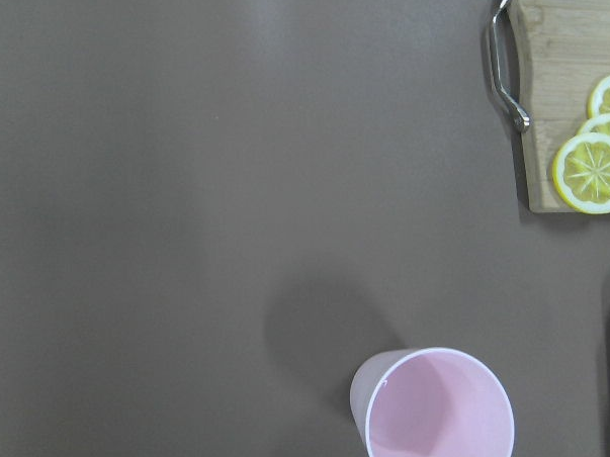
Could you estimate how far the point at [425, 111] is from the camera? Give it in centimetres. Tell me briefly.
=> The distance between the lens and the point at [425, 111] is 34.8 centimetres.
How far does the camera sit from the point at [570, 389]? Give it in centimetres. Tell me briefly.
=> The point at [570, 389] has a depth from the camera of 32.9 centimetres.
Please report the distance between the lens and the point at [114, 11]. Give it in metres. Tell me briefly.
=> Seen from the camera, the point at [114, 11] lies at a depth of 0.330 metres.
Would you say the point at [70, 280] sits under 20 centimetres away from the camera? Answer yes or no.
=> No
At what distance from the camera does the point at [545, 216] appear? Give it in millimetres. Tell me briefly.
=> The point at [545, 216] sits 348 millimetres from the camera.
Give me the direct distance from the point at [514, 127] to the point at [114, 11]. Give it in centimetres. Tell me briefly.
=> Taking depth into account, the point at [514, 127] and the point at [114, 11] are 30.2 centimetres apart.
